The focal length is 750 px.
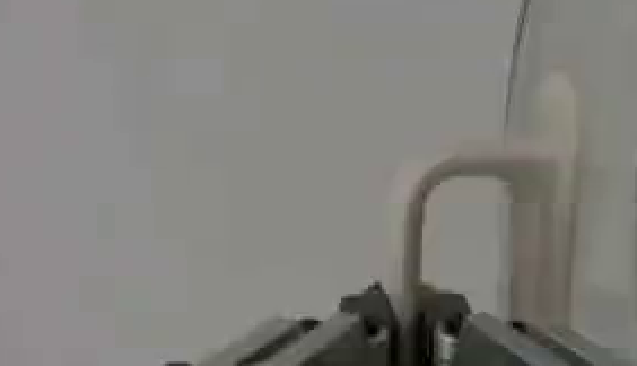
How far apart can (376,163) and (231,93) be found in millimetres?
109

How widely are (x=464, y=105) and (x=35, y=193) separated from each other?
0.985ft

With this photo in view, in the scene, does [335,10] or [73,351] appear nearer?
[335,10]

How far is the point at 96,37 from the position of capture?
0.50 m

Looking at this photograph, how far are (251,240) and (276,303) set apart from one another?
49 millimetres

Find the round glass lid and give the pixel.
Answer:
(595, 39)

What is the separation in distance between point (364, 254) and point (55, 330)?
0.23 metres

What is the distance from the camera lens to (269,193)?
51.7 cm

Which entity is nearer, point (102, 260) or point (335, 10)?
point (335, 10)

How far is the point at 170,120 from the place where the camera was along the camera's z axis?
0.51 m

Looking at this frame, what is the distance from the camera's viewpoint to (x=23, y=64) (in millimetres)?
505

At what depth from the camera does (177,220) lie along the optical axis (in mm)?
524

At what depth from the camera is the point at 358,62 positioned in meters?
0.49

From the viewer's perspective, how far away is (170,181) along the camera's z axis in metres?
0.52

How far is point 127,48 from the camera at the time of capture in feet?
1.63

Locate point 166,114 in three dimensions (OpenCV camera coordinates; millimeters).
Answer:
(-102, -47, 507)

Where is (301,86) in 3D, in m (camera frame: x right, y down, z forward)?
(-0.011, -0.065, 0.499)
